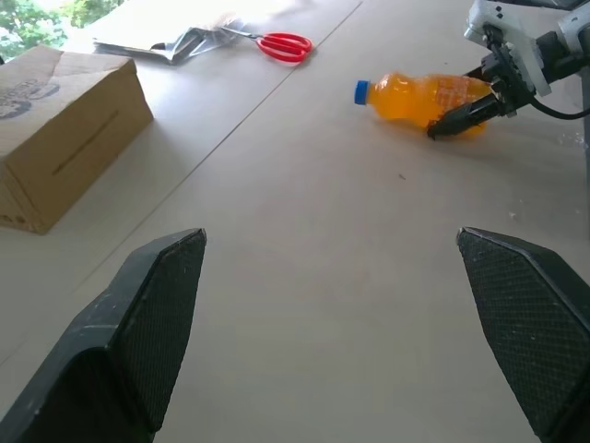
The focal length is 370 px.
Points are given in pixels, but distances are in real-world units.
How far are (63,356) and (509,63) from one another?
0.391 metres

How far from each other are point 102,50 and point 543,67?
1.890ft

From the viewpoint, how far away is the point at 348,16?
63.9 cm

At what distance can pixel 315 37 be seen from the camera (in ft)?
1.913

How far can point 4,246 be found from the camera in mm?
326

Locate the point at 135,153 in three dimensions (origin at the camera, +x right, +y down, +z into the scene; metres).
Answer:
(-0.180, -0.078, 0.406)

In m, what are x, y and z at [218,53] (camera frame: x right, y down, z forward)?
(-0.117, -0.258, 0.551)

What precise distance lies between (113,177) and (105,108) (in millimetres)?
74

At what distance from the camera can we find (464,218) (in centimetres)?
33.5

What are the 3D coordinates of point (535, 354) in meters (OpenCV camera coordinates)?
(0.047, 0.026, 0.070)

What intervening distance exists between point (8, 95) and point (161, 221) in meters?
0.192

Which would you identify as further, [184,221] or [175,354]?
[184,221]

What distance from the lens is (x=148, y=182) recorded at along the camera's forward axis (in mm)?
377

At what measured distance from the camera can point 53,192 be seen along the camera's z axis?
0.344m

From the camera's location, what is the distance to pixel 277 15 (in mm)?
640

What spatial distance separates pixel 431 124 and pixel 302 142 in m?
0.141

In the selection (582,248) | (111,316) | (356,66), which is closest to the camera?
(111,316)

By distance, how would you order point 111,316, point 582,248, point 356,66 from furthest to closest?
point 356,66
point 582,248
point 111,316

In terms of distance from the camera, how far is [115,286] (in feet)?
0.221

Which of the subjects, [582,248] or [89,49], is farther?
[89,49]

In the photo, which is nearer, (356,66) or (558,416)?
(558,416)

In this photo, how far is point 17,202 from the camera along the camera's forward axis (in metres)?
0.319

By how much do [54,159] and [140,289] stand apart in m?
0.345
